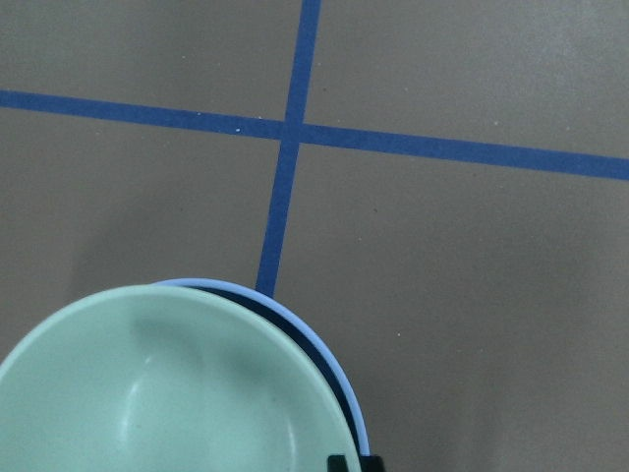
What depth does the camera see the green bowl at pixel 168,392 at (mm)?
around 199 mm
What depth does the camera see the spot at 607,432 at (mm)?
around 200 mm
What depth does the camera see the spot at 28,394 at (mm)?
around 180 mm
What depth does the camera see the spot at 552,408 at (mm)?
around 205 mm
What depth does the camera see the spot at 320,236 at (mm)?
around 227 mm
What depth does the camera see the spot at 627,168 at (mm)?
around 208 mm
